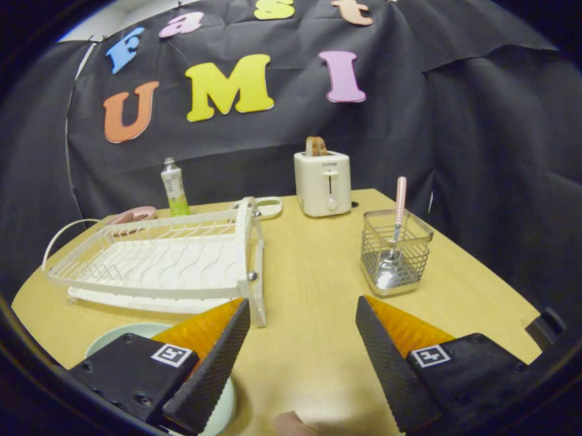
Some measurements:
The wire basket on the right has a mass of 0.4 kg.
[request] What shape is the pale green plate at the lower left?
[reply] Round
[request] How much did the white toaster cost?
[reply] The photo doesn't show what the toaster cost, so I can't tell.
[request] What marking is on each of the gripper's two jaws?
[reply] A black and white square tag
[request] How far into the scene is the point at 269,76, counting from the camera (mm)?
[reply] 698
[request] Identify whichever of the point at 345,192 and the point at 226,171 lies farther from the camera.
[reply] point at 226,171
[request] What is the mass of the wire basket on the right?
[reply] 0.4 kg
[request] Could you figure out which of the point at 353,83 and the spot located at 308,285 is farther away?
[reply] point at 353,83
